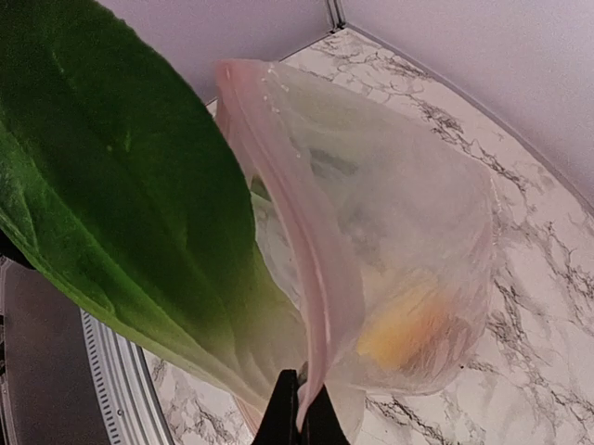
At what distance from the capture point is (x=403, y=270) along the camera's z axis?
1.190 feet

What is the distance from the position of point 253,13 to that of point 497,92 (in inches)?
22.39

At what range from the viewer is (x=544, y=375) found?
10.73 inches

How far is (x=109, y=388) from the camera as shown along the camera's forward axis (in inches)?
17.19

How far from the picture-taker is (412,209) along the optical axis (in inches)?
15.72

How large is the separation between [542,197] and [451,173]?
0.500ft

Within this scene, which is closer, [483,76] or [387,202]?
[387,202]

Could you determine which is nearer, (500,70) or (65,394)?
(500,70)

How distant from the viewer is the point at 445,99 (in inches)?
19.98

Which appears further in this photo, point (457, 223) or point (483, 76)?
point (483, 76)

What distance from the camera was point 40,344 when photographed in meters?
0.53

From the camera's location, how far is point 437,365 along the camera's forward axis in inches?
12.52

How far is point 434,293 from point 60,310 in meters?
0.71

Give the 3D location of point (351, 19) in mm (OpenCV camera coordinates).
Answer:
(162, -524, 713)

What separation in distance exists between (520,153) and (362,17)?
1.650 ft

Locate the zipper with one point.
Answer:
(297,250)

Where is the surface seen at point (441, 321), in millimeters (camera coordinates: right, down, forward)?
(179, 120, 336)

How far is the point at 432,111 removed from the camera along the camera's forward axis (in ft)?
1.65
